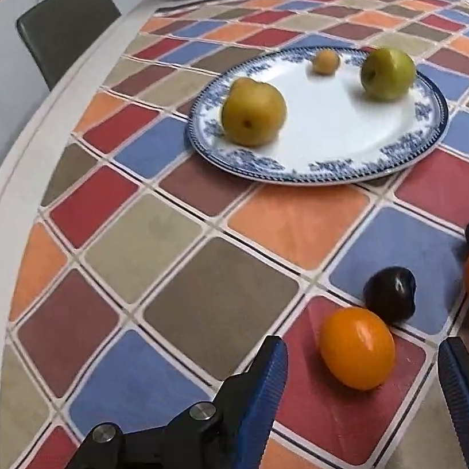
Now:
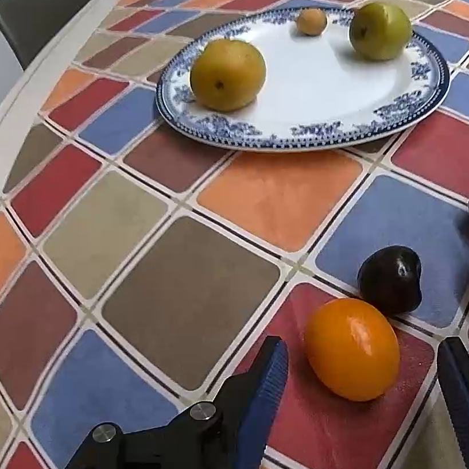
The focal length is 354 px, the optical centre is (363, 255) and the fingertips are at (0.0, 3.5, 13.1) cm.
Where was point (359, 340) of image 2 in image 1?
[363, 340]
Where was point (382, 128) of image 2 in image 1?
[387, 166]
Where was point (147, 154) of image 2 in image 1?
[181, 181]
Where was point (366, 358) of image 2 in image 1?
[369, 355]
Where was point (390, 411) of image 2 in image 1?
[387, 401]
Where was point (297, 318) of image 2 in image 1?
[312, 323]
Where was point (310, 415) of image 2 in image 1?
[320, 400]
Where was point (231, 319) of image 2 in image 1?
[258, 324]
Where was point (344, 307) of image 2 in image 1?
[352, 314]
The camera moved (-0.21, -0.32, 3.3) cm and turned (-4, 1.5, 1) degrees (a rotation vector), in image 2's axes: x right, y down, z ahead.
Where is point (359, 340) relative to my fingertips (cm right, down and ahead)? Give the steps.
Match in image 1: (363, 340)
Lens distortion: small
Corrected for the turn = (363, 340) rotated by (4, -1.5, -1) degrees = (355, 314)
Disparity in y = 314 - 340 = -26 px
Pixels from centre = 314 - 255 = 59 px
Depth = (focal length * move down - pixels from centre * move ahead) / disparity = (354 * (-0.32) - 59 * 3.3) / (-26) = (-113.28 - 194.7) / (-26) = -307.98 / (-26) = 11.8 cm
Right of the camera = (x - centre x) * depth / focal length = (359 - 363) * 11.8 / 354 = -0.1 cm
Down from the camera = (y - centre y) * depth / focal length = (340 - 255) * 11.8 / 354 = 2.8 cm
Offset = (right, down, depth) - fingertips = (-0.1, 2.8, 11.8) - (0.0, 3.5, 13.1) = (-0.1, -0.7, -1.3) cm
If I closed now, would that point be between the fingertips? yes
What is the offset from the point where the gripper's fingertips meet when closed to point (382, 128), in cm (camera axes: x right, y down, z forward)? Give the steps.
Match in image 1: (387, 166)
Lens distortion: too large to triangulate
Depth by eye ~ 19.2 cm
Right of the camera ~ 1.1 cm
Down from the camera ~ -7.2 cm
Offset = (right, down, depth) - fingertips = (1.1, -7.2, 19.2) - (0.0, 3.5, 13.1) = (1.1, -10.7, 6.1) cm
If I closed now, would that point be between the fingertips? no
